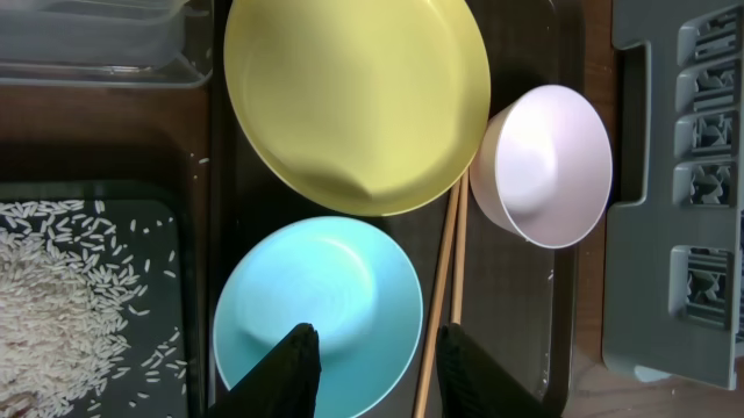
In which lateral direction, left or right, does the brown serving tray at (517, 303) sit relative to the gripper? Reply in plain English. From what I can see, right.
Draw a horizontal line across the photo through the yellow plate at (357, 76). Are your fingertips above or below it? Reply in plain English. In the photo, the fingertips are below the yellow plate at (357, 76).
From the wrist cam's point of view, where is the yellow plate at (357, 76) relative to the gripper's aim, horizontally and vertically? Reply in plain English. Move 1.2 cm to the left and 4.1 cm up.
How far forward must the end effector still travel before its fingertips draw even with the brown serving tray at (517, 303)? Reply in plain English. About 18.6 cm, forward only.
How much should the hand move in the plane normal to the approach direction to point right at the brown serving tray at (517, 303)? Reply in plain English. The alignment correction needed for the brown serving tray at (517, 303) in gripper coordinates is 12.4 cm to the right and 14.4 cm down.
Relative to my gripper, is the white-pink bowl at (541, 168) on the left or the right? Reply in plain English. right
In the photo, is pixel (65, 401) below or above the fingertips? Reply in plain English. In the photo, pixel (65, 401) is below the fingertips.
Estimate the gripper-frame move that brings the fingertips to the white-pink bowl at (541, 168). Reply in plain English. Using the gripper's own axes, the move from the fingertips to the white-pink bowl at (541, 168) is 14.3 cm to the right, 3.9 cm down and 23.6 cm forward.
